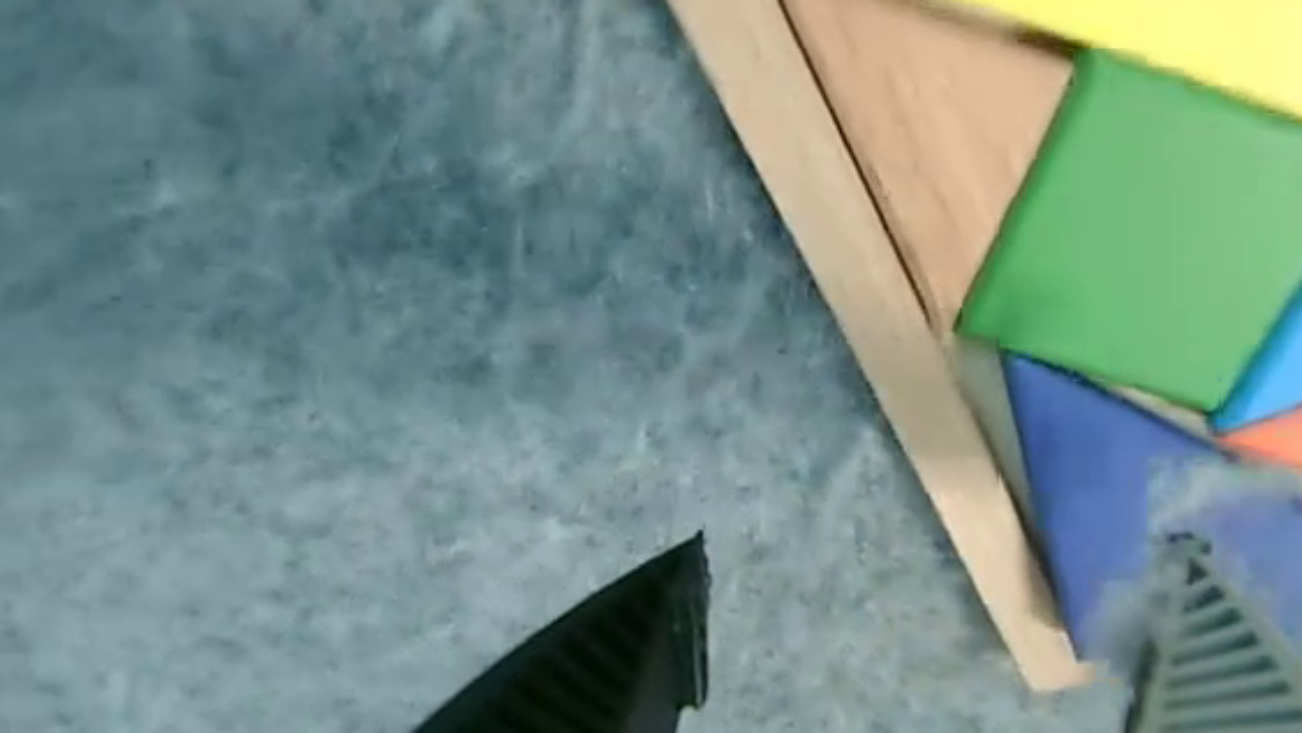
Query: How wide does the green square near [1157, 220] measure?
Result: 34 millimeters.
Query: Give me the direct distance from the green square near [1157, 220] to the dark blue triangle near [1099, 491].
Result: 34 millimeters.
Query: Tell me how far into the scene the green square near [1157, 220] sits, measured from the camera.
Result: 118 millimeters.
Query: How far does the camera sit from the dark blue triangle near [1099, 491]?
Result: 131 millimeters.
